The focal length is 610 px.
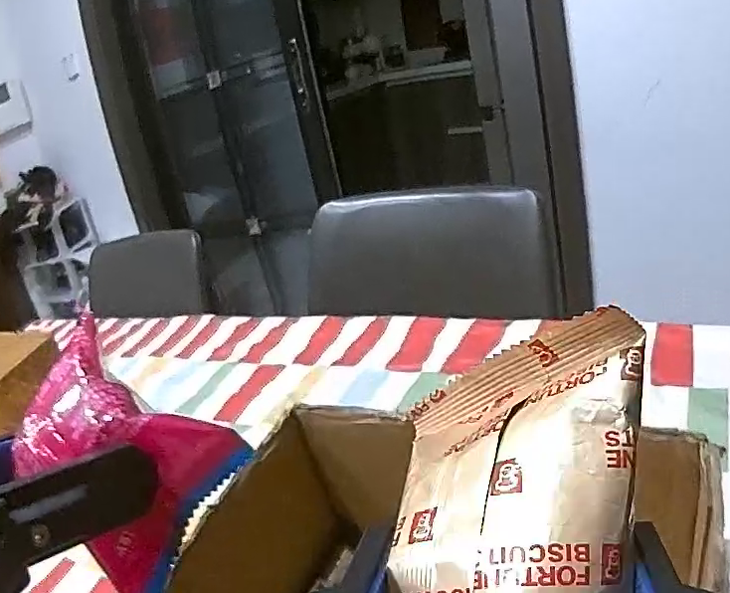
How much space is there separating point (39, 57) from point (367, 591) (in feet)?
8.335

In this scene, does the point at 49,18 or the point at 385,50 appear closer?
the point at 49,18

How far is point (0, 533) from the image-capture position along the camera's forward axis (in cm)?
10.0

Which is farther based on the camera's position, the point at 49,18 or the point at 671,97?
the point at 49,18

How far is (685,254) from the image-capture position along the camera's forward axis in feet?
4.160

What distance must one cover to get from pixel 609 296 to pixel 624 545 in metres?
1.442

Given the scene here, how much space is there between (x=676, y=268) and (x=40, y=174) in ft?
7.446

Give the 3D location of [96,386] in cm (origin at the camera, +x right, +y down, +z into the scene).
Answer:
(-7.1, 2.1, 14.9)

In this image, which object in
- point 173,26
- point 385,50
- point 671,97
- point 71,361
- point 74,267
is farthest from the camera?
point 385,50

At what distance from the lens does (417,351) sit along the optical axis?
2.205ft

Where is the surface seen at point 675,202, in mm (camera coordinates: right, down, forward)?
(676, -226, 1228)

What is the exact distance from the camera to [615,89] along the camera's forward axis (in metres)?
1.184

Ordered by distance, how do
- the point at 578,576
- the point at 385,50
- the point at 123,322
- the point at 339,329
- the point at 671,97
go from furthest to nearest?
the point at 385,50, the point at 671,97, the point at 123,322, the point at 339,329, the point at 578,576

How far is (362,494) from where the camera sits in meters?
0.360

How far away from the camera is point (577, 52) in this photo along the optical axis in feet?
3.899

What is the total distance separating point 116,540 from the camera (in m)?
0.139

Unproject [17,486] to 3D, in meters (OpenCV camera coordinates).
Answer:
(-0.079, 0.037, 0.115)

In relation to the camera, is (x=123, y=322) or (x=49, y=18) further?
(x=49, y=18)

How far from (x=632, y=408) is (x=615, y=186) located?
4.328 ft

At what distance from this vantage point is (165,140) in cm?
206.1

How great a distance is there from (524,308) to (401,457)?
0.478m

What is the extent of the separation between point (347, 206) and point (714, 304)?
93.9 cm

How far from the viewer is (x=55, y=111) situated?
211.3 centimetres
